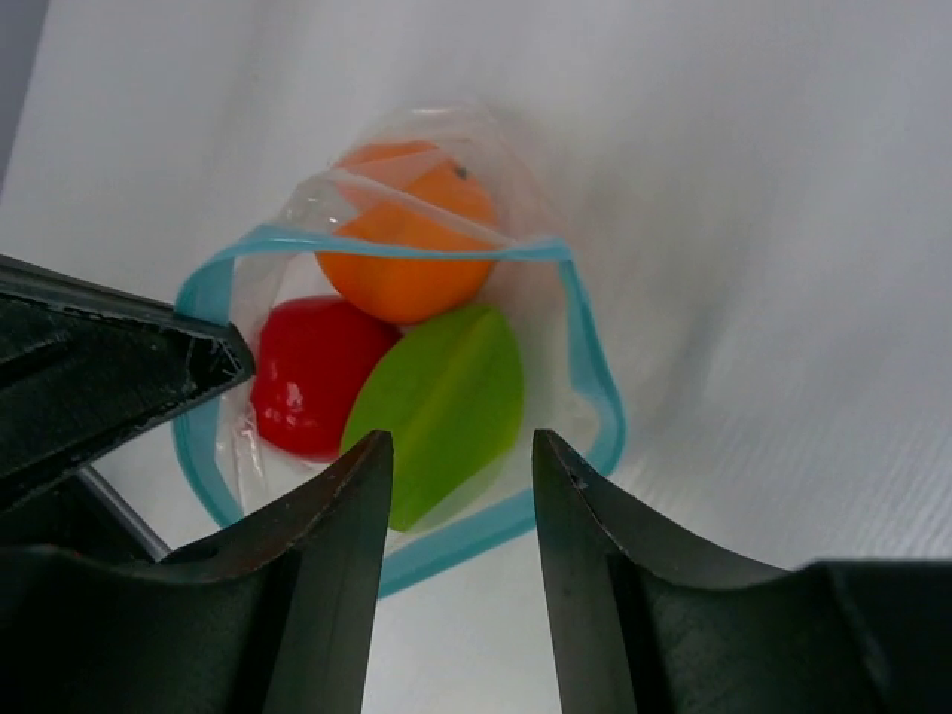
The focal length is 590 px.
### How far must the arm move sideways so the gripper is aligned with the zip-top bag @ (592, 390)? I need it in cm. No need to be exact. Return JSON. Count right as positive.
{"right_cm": 5}

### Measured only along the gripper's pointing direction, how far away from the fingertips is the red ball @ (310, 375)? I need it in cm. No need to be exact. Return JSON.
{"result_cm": 7}

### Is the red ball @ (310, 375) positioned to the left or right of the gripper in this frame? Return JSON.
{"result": "left"}

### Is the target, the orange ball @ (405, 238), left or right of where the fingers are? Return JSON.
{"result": "left"}

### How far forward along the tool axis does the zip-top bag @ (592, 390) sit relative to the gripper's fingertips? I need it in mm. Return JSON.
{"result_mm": 70}

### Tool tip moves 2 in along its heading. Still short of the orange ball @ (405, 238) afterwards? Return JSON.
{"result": true}

